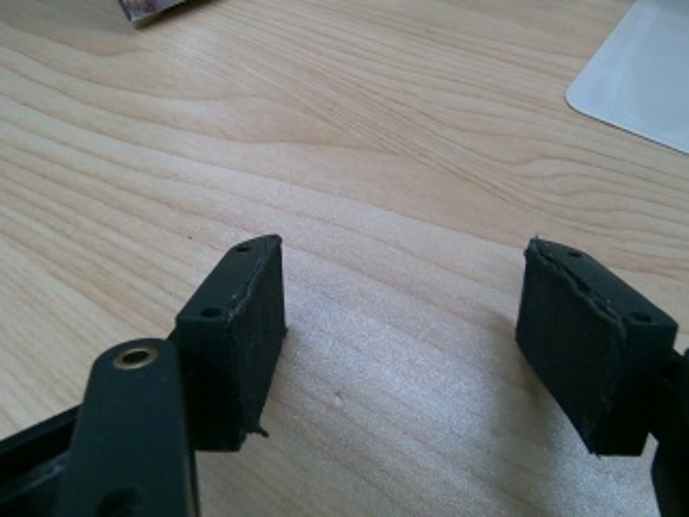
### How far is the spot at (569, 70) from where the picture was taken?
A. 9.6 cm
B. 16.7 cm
B.

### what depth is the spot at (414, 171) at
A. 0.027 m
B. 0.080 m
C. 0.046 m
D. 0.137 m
D.

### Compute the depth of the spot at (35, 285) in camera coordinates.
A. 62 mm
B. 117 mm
B.

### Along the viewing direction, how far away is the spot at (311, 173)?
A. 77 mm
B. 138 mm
B.

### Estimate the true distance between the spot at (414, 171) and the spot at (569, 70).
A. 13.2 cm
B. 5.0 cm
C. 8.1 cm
C.

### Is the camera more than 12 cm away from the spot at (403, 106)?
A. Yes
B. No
A.

